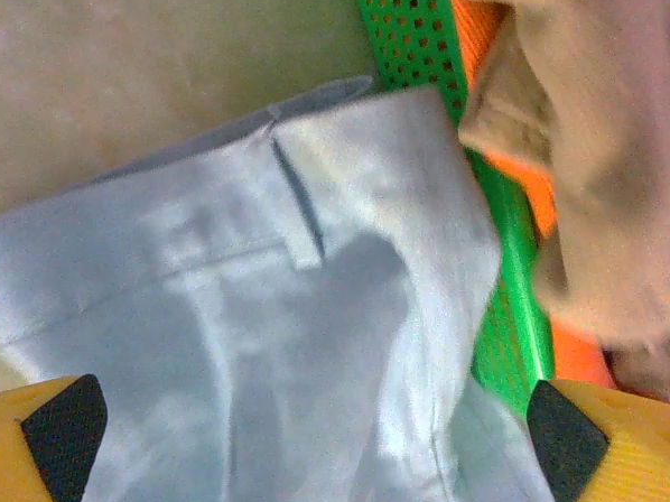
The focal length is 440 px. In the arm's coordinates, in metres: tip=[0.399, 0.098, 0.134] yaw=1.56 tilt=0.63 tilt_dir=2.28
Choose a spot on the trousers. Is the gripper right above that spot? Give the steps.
Trousers: at (233, 304)
Going straight down, the gripper lands at: (207, 288)
Offset right in the picture ≈ 0.011 m
Offset up in the picture ≈ -0.008 m
Picture right, in the arm's axes = (cos(yaw), sin(yaw)) = (cos(1.56), sin(1.56)) = (0.011, 1.000)
Picture up, in the arm's axes = (-sin(yaw), cos(yaw)) = (-1.000, 0.011)
Move = offset right × picture right + offset up × picture up = 0.011 × (0.011, 1.000) + (-0.008) × (-1.000, 0.011) = (0.008, 0.011) m
Goal = tip + move = (0.399, 0.098) + (0.008, 0.011) = (0.407, 0.109) m
Distance to move = √(0.008² + 0.011²) = 0.014 m
Lined up (within 0.02 m)? 0.014 < 0.02, so yes
